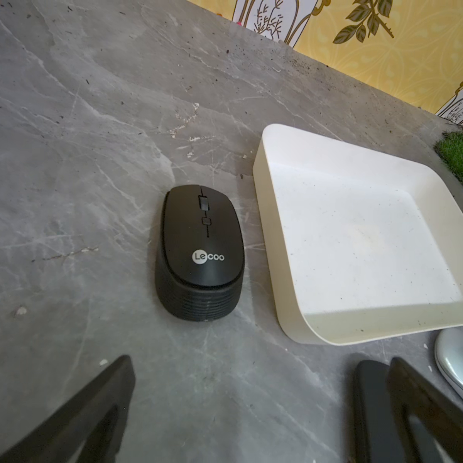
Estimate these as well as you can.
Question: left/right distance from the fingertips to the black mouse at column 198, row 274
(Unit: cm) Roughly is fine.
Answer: left: 3

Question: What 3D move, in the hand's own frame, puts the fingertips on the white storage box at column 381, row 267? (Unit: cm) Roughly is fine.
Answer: right: 13, then down: 7, then forward: 16

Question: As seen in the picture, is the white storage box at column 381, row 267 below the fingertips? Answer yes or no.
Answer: no

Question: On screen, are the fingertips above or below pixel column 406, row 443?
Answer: above

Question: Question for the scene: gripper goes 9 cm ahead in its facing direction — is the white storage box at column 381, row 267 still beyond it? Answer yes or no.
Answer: yes

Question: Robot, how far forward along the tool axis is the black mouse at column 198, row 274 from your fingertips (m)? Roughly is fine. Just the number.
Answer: 0.07

